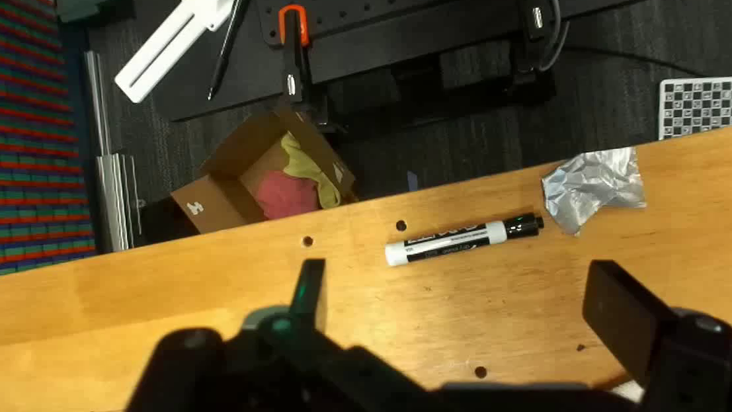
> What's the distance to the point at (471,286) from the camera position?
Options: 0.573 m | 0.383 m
0.383 m
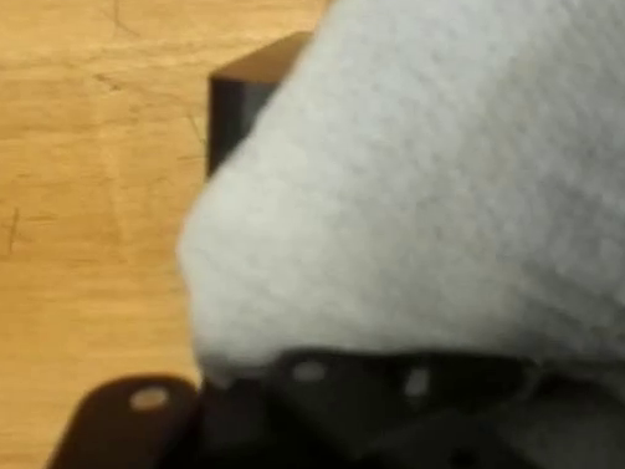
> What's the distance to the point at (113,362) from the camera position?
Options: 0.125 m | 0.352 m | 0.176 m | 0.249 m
0.352 m
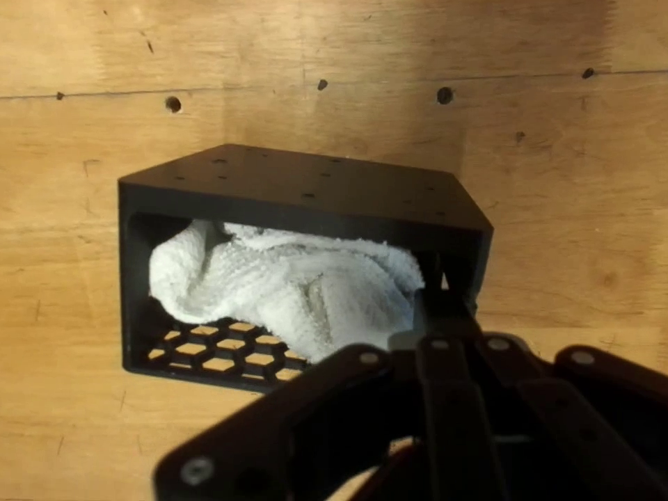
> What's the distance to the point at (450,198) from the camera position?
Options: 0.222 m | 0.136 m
0.222 m
